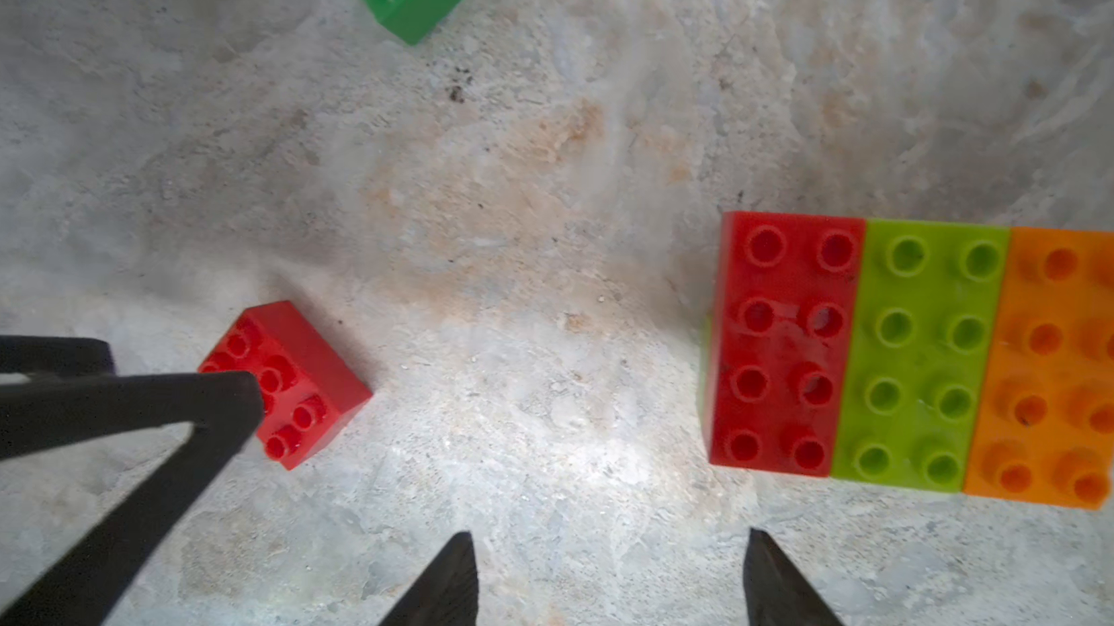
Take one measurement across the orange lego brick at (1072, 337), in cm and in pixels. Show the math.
True size ≈ 6.2 cm
Edges: (1041, 502), (1092, 232)
Apparent size = sqrt((1092 - 1041)^2 + (502 - 232)^2) = 275 px
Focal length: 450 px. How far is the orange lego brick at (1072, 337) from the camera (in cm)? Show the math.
Distance from the camera = focal length * true size / apparent size = 450 * 6.2 / 275 = 10.1 cm
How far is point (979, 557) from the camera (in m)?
0.156
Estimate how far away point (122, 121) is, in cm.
17.8
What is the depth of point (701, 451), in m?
0.163
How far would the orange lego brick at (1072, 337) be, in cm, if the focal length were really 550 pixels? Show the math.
Distance from the camera = focal length * true size / apparent size = 550 * 6.2 / 275 = 12.4 cm
